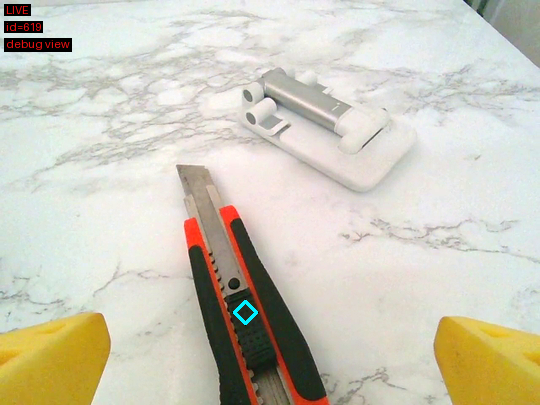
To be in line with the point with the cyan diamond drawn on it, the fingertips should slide 11 mm to the left.
